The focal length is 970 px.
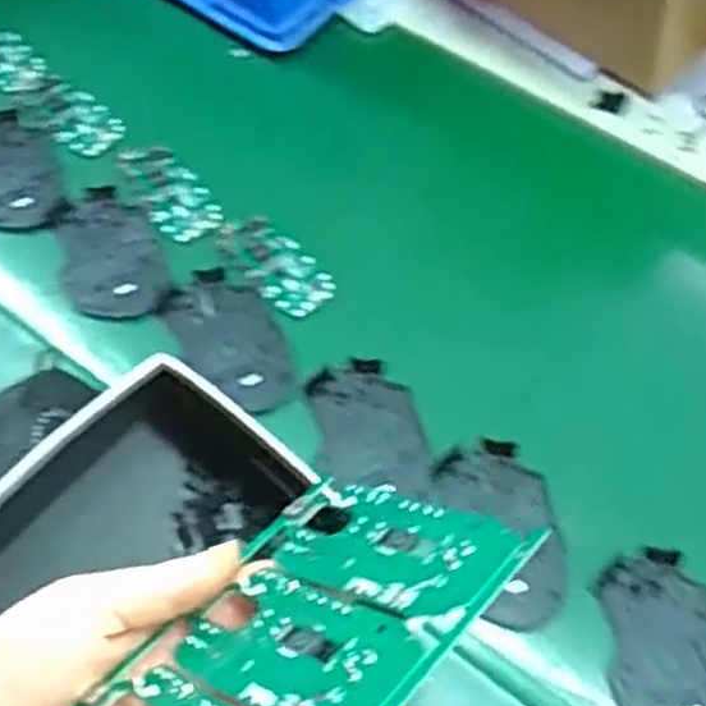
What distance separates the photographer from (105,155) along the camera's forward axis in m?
0.764

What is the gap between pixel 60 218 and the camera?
0.728 metres

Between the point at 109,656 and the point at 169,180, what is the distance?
487 mm

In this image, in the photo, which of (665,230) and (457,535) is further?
(665,230)

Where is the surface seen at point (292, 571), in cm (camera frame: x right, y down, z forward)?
(-2.1, 7.7, 33.7)

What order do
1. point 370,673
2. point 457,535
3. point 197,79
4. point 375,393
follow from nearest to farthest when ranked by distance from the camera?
point 370,673
point 457,535
point 375,393
point 197,79

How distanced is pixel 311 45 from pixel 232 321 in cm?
27.3

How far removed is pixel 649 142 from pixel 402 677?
1.885 ft

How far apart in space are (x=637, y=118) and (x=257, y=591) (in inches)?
21.91

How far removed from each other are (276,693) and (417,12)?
2.210 ft

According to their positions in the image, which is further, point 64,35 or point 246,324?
point 64,35

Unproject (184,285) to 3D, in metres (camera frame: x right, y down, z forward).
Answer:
(-0.119, -0.047, 0.693)

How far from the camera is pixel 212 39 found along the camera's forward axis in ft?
2.674

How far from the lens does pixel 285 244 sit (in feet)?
2.318

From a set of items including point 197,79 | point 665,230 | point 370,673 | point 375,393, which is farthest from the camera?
point 197,79

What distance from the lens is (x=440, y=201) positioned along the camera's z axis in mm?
734

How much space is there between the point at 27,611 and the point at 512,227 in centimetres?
49.6

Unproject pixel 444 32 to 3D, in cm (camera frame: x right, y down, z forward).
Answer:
(7.6, -26.6, 82.0)

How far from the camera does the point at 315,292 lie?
68.9 cm

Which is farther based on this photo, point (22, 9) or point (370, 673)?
point (22, 9)

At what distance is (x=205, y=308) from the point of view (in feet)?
2.251

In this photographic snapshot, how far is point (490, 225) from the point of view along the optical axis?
0.724 meters

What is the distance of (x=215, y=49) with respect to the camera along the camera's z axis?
81.2 cm
